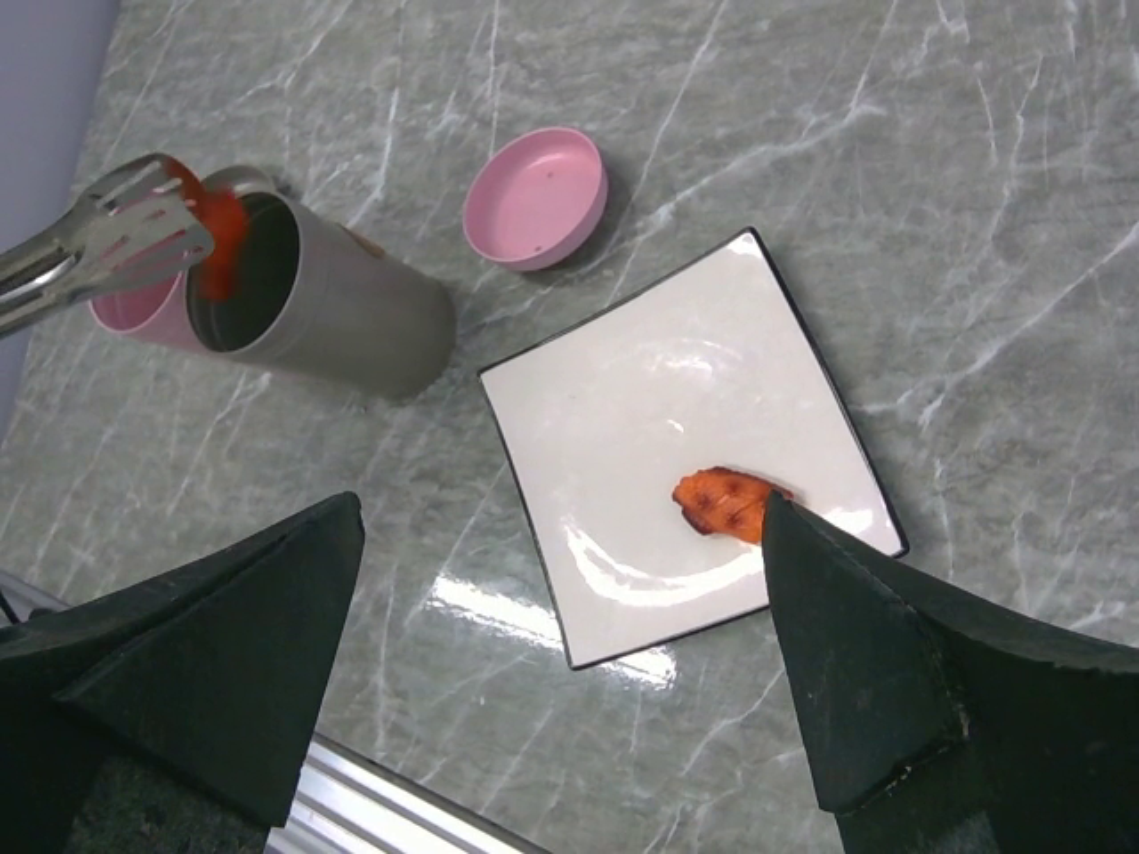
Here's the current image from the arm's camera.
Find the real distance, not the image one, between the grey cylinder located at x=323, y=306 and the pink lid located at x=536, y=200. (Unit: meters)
0.186m.
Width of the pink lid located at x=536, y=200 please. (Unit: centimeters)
11.2cm.
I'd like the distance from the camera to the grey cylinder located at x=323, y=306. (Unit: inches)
16.7in.
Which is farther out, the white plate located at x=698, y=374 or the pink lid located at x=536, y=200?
The pink lid.
